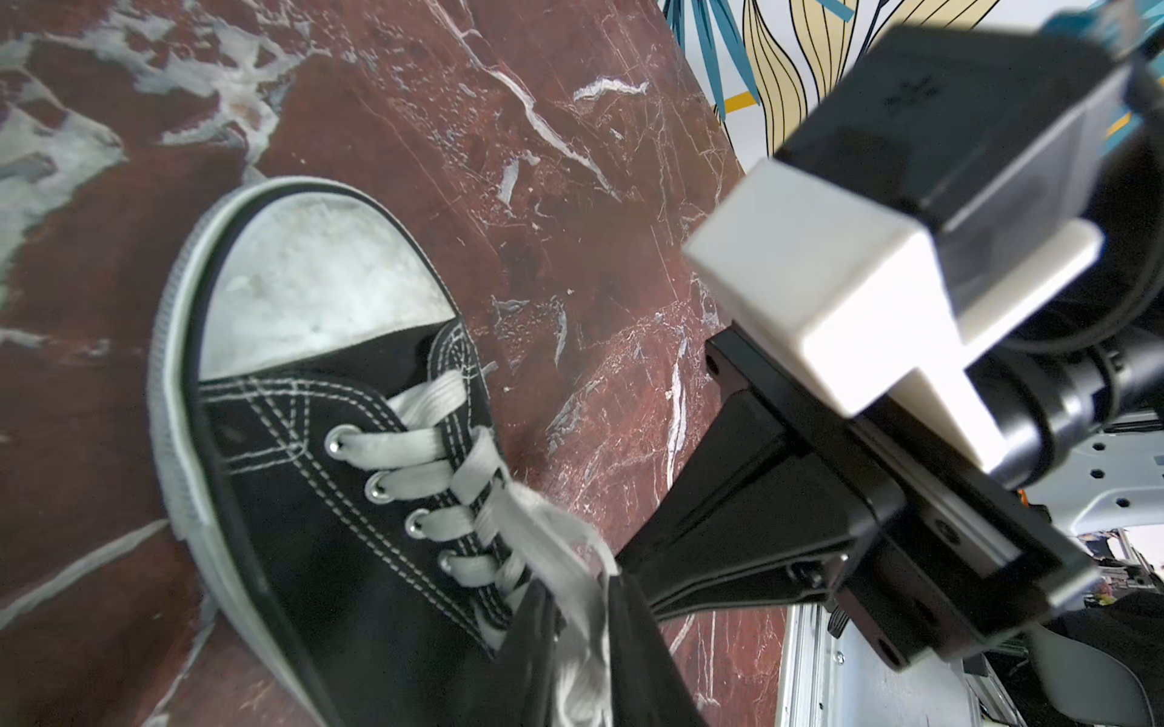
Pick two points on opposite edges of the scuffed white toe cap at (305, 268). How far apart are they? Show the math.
Physical span: about 4.3 cm
Opposite edges: (286, 197), (328, 351)
Apparent span = sqrt((328 - 286)^2 + (351 - 197)^2) = 160 px
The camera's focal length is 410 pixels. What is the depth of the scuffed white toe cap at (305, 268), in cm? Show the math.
Depth = focal length * physical span / apparent span = 410 * 4.3 / 160 = 11.0 cm
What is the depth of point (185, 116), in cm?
13.6
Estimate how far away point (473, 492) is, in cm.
12.2
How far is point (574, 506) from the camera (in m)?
0.21
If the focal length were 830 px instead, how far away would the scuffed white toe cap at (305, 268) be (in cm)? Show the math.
Depth = focal length * physical span / apparent span = 830 * 4.3 / 160 = 22.3 cm
